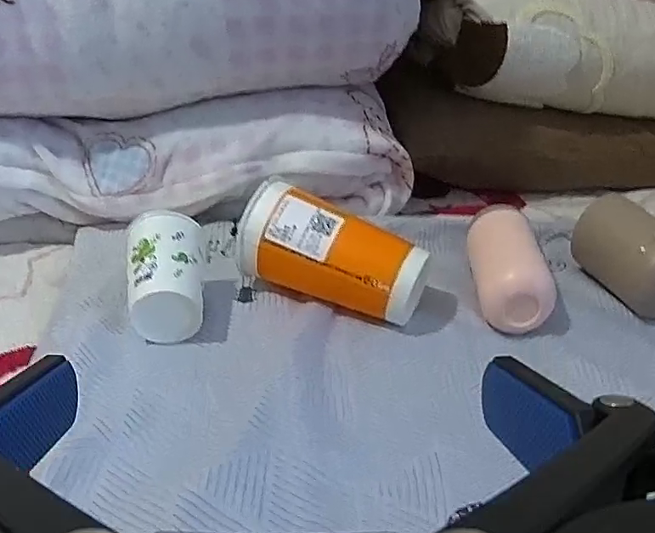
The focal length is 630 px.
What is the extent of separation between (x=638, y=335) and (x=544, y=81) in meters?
0.320

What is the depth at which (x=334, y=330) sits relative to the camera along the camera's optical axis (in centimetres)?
46.8

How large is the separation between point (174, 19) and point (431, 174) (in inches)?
13.70

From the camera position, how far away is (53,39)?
46.9cm

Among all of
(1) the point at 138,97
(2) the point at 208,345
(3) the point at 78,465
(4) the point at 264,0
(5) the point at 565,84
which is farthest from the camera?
(5) the point at 565,84

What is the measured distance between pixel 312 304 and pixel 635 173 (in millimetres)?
488

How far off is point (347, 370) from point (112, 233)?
263 millimetres

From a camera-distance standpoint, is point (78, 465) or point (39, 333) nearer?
point (78, 465)

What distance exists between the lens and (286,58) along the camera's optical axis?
0.529 metres

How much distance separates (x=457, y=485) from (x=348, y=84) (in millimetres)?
417

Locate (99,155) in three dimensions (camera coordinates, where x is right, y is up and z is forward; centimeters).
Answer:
(-20.9, 10.0, 55.0)

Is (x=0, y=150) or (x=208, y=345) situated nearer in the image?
(x=208, y=345)

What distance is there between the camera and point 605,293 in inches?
20.57

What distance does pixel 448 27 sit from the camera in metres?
0.658

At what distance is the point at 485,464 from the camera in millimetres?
360

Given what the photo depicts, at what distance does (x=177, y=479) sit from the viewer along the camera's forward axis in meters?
0.334

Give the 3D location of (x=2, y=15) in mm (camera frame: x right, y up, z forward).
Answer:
(-269, 207, 449)

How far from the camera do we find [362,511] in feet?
1.072

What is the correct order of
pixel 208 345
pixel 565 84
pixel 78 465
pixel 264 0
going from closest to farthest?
pixel 78 465 < pixel 208 345 < pixel 264 0 < pixel 565 84

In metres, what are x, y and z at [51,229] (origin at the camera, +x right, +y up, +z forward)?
(-0.263, 0.032, 0.565)

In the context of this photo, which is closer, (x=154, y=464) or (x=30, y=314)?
(x=154, y=464)

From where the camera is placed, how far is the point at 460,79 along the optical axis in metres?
0.678

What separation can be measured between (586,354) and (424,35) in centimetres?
43.7
